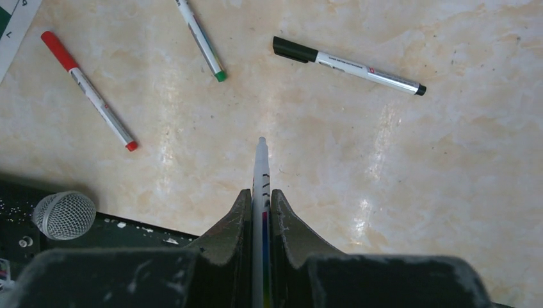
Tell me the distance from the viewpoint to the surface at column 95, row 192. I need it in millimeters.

315

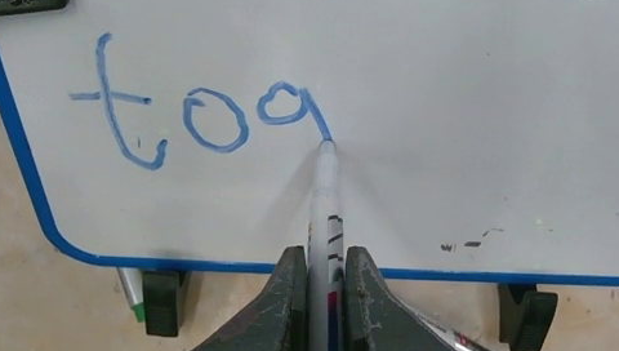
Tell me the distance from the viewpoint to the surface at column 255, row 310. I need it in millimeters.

98

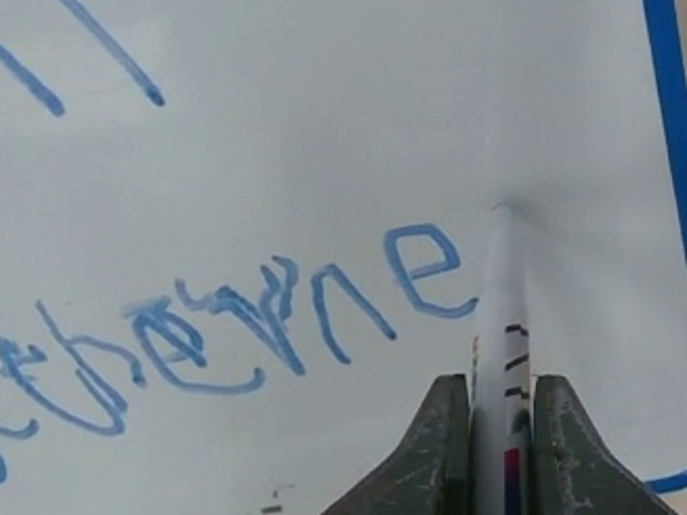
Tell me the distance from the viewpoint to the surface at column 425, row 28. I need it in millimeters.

174

